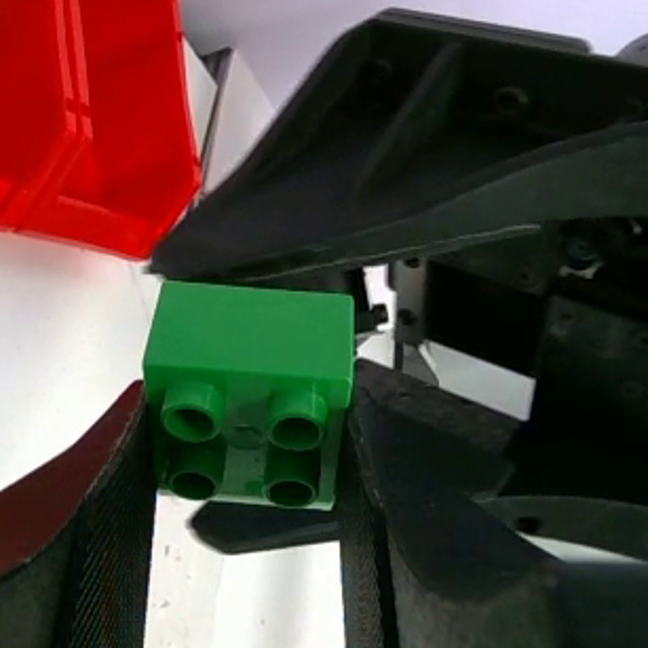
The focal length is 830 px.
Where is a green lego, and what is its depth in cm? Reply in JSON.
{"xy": [250, 393], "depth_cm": 12.2}
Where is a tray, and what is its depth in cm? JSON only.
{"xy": [36, 102], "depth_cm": 43.9}
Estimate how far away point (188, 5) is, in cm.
74.4
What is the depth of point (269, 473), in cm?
13.1
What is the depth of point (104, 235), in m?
0.511
